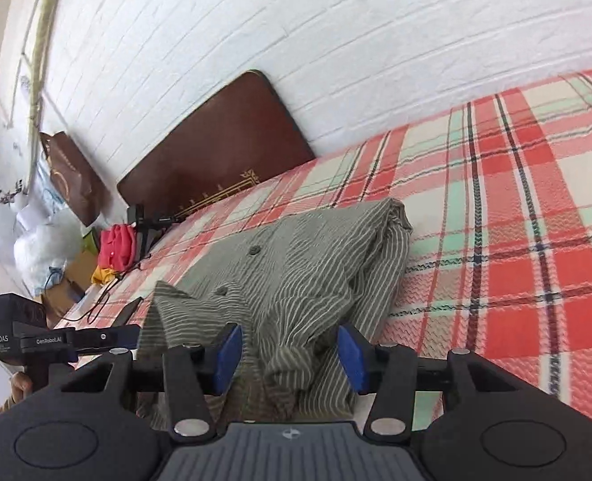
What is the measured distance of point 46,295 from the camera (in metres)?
1.13

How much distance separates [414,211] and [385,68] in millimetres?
349

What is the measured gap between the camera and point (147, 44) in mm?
678

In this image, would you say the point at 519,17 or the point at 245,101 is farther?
the point at 245,101

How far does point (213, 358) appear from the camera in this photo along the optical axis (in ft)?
0.30

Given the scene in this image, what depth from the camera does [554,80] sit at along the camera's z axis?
0.33 meters

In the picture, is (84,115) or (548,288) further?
(84,115)

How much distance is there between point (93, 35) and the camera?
715mm

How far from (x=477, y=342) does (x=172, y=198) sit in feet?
3.31

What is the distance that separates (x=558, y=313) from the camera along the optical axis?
0.451ft

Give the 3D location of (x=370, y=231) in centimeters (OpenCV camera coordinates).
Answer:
(5.0, -0.6, 22.1)

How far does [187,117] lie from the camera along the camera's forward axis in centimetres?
77.2

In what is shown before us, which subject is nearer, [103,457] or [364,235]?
[103,457]

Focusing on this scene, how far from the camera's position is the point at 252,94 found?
658mm

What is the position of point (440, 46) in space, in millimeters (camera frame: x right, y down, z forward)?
(242, -324, 452)

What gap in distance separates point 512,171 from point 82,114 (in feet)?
4.15

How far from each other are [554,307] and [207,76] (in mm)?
764

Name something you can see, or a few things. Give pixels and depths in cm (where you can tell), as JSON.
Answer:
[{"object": "grey striped button shirt", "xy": [296, 283]}, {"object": "white brick wall", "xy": [327, 28], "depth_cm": 51.4}, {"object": "dark brown headboard", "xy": [215, 149], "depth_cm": 80.1}, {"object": "bed", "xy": [527, 211], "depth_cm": 21.6}]
